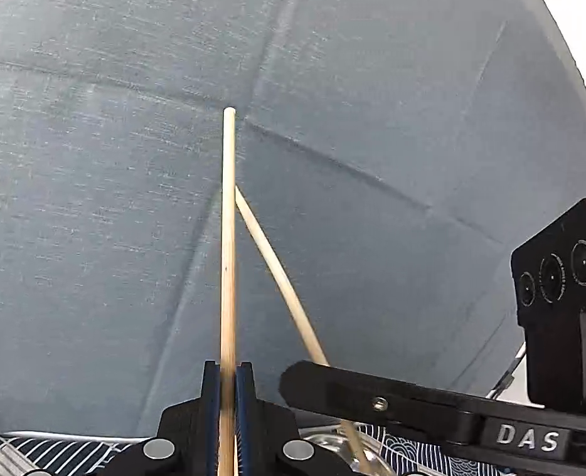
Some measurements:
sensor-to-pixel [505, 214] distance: 44.1 centimetres.
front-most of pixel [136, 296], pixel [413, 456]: Pixel [136, 296].
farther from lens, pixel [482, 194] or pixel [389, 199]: Pixel [482, 194].
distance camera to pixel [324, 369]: 14.8 centimetres.
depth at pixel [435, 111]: 31.2 centimetres.
